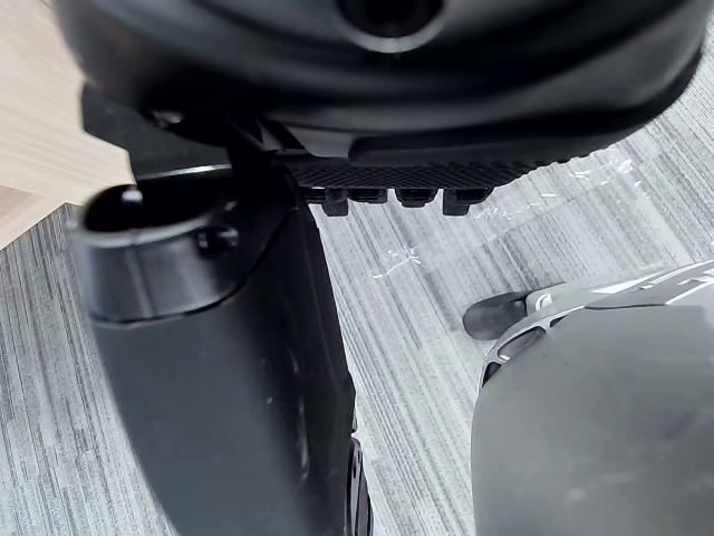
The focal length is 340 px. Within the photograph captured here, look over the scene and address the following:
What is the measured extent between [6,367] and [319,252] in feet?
4.383

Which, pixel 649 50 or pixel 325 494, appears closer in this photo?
pixel 649 50

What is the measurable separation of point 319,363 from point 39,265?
4.124ft

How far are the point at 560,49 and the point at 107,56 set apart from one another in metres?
0.061

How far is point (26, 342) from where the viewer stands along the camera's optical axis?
2.996ft

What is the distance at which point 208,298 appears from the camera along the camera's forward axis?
0.048 meters

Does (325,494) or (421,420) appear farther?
(421,420)

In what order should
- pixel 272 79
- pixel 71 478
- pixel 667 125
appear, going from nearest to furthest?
1. pixel 272 79
2. pixel 667 125
3. pixel 71 478

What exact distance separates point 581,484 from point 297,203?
14.4 centimetres

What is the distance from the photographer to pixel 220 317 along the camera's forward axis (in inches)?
1.95

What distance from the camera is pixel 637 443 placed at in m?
0.118

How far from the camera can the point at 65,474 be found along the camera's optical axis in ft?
2.679

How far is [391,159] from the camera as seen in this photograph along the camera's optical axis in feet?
0.203

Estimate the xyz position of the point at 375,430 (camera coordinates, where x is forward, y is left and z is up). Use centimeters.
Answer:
(62.7, -2.2, -29.2)

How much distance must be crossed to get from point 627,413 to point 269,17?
0.541 feet

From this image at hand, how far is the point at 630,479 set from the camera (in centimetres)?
11.2

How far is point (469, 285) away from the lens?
607mm

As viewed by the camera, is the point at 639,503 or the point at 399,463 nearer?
the point at 639,503

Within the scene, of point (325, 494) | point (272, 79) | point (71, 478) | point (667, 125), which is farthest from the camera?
point (71, 478)

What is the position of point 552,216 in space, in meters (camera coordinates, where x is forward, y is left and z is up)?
(0.579, -0.326, 0.099)

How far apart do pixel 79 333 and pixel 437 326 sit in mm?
900

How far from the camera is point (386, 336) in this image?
25.19 inches

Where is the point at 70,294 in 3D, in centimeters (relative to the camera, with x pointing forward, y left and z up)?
(88.9, 77.6, -5.4)
